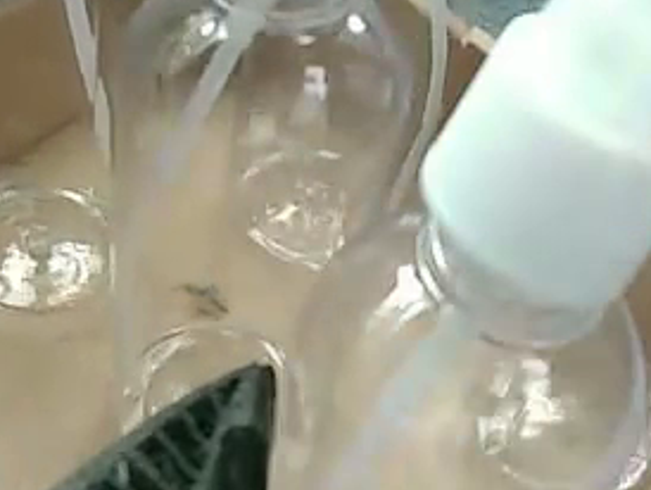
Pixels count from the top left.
1. For my depth test, please say which of point (286, 15) and the bottle at (592, 153) is the farther object. Tell me briefly.
Point (286, 15), it's more distant.
2. How far does the camera sit from point (447, 372)? I need it in cm. Tell me briefly.
Depth: 10.5 cm.
3. Quick one: depth of point (521, 355)? I need it in cm. Tell me briefly.
About 10.4 cm.
4. Is point (177, 122) farther from the camera than point (483, 338), or is it the other way around? Tell me briefly.
Point (177, 122) is deeper.
